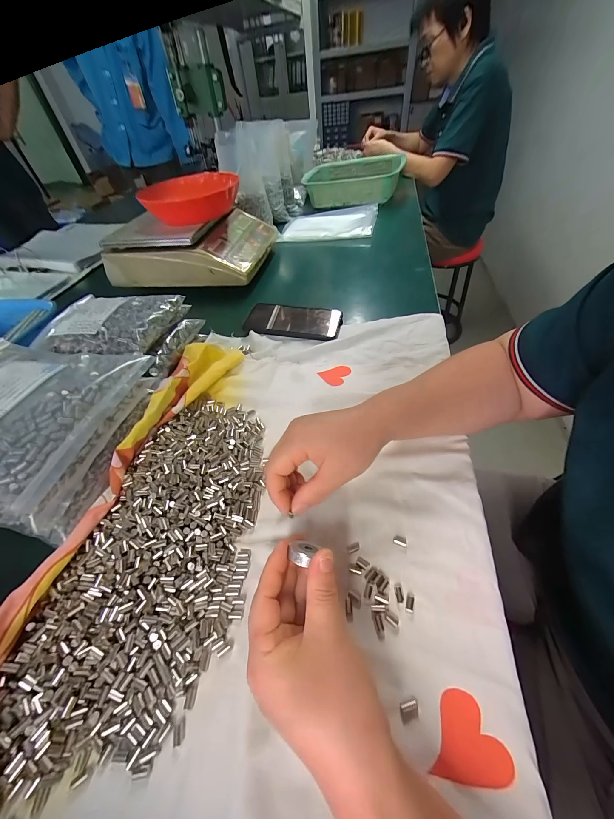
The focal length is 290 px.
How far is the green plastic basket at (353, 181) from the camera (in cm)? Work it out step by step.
Opposite edges: (301, 181), (401, 172)
Actual span across the line of sight ≈ 32.3 cm
Span in pixels = √((401 - 301)² + (181 - 172)²) = 100 px
Distance = focal length × actual span / span in pixels = 290 × 32.3 / 100 = 93.7 cm
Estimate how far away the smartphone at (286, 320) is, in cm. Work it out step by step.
Opposite edges: (246, 318), (341, 326)
Actual span across the line of sight ≈ 16.3 cm
Span in pixels = √((341 - 246)² + (326 - 318)²) = 95 px
Distance = focal length × actual span / span in pixels = 290 × 16.3 / 95 = 49.8 cm
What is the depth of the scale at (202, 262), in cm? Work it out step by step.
Opposite edges: (109, 283), (277, 231)
Actual span across the line of sight ≈ 41.4 cm
Span in pixels = √((277 - 109)² + (283 - 231)²) = 176 px
Distance = focal length × actual span / span in pixels = 290 × 41.4 / 176 = 68.2 cm
